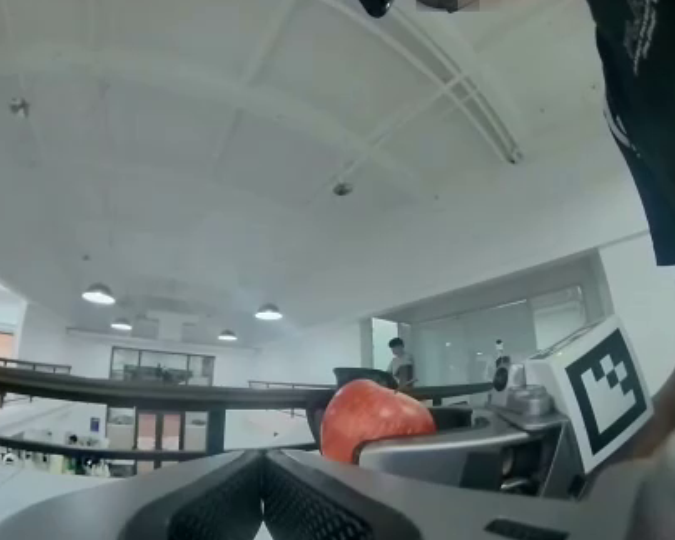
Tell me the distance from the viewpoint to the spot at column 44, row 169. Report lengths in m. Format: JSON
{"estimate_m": 1.86}
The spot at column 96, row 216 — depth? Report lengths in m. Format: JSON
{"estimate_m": 2.82}
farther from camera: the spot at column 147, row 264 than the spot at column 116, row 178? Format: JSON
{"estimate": true}
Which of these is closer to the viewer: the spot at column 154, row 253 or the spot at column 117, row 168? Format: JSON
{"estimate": "spot at column 117, row 168"}
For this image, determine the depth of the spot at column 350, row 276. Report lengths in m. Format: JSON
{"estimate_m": 4.72}
